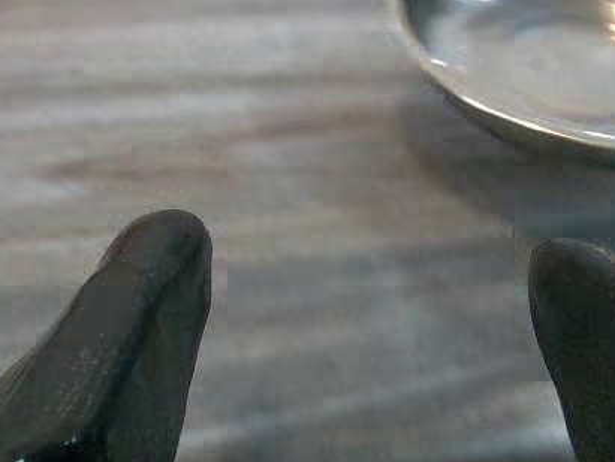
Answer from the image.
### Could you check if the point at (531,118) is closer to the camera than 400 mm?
Yes.

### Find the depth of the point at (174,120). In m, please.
About 0.25 m.

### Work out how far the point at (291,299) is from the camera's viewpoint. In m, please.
About 0.17 m.

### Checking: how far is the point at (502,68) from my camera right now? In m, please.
About 0.25 m.

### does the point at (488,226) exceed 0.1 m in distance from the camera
Yes.

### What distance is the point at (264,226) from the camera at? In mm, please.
About 197 mm.

